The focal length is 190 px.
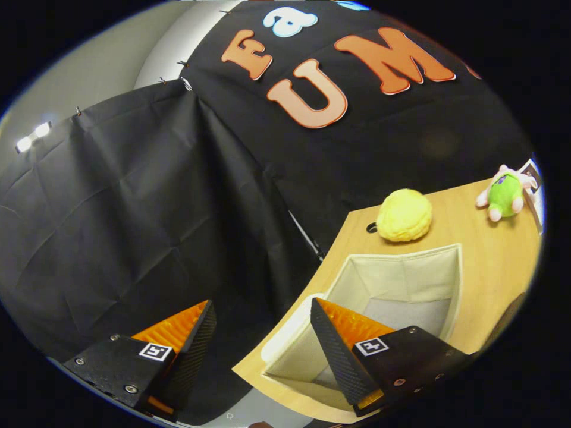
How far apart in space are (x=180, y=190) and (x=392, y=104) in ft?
2.85

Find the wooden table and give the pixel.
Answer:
(493, 261)

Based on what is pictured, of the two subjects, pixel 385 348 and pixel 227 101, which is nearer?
pixel 385 348

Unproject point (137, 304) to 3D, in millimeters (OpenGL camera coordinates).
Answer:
(-523, -375, -479)

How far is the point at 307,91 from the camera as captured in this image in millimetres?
604

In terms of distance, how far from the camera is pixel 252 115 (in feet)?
2.64

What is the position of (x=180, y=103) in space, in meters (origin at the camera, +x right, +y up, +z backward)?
(-0.546, 0.714, -0.794)

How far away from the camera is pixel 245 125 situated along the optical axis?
0.86 m

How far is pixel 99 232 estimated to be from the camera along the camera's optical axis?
1.522 ft

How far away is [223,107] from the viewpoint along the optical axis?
842 mm

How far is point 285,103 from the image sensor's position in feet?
2.25

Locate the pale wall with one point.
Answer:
[82,77]

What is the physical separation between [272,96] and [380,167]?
548mm

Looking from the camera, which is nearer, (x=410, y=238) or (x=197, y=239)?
(x=410, y=238)

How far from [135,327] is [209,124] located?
3.626 feet

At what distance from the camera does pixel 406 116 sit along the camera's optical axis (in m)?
0.47

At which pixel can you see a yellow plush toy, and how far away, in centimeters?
[404, 214], 41.6 centimeters

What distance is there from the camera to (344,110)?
0.59 meters

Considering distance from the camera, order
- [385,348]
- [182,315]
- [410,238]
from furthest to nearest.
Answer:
[410,238] → [182,315] → [385,348]

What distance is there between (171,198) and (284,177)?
0.54 meters
